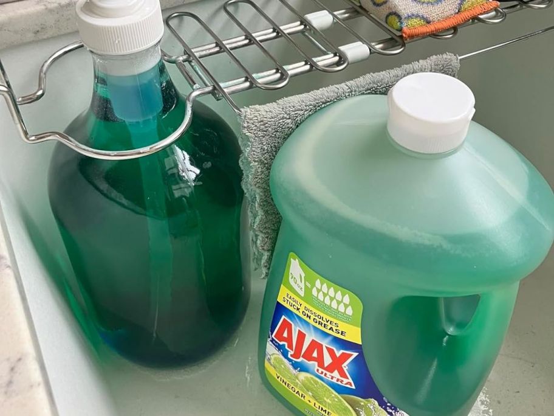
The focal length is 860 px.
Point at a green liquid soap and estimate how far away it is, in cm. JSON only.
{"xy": [153, 221], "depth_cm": 61.5}
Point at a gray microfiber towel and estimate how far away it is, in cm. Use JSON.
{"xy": [283, 124], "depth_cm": 57.5}
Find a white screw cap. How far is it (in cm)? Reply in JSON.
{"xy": [430, 112], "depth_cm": 51.1}
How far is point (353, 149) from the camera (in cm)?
54.2
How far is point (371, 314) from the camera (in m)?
0.57
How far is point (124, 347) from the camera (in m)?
0.70
